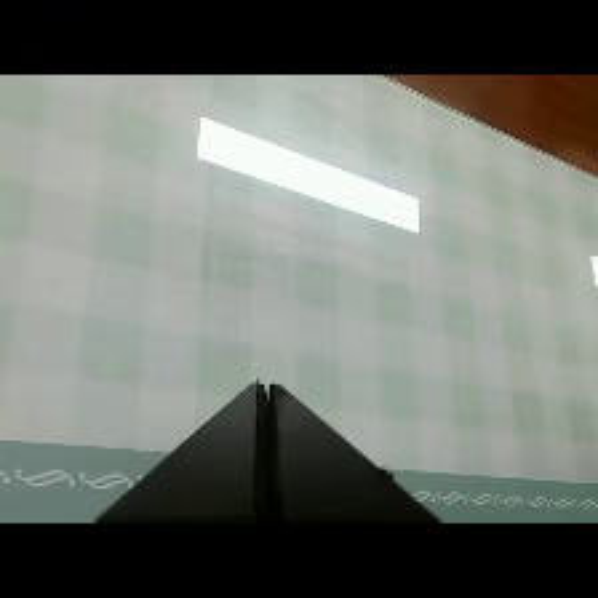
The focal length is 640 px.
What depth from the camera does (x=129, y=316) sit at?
0.400 m

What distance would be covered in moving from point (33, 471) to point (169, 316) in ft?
0.408

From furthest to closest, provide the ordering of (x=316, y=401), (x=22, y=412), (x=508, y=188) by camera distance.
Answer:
(x=508, y=188), (x=316, y=401), (x=22, y=412)

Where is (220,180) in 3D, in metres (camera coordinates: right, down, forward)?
(-0.043, -0.094, 0.468)

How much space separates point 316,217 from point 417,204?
11.9cm

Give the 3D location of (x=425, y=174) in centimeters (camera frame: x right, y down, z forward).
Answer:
(13.6, -12.5, 59.4)

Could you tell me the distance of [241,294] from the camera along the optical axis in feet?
1.474

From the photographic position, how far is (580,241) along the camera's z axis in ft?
2.301

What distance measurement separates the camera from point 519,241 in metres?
0.641

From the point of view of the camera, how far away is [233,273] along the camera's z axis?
1.480 feet

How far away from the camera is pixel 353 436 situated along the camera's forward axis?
46.4 centimetres

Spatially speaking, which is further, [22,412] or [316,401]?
[316,401]

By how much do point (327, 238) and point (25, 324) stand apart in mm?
240

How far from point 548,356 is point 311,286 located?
273 millimetres

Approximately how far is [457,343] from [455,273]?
0.218 ft

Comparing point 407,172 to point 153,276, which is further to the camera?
point 407,172

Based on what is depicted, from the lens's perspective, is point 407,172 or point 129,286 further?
point 407,172

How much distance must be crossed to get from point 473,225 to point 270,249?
0.237m

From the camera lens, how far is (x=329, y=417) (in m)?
0.457

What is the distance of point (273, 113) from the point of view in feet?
1.682

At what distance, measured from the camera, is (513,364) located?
58.2cm

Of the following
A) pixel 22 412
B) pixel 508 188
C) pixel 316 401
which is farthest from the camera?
pixel 508 188

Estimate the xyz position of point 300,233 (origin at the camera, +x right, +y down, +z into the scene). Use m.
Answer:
(0.017, -0.058, 0.494)
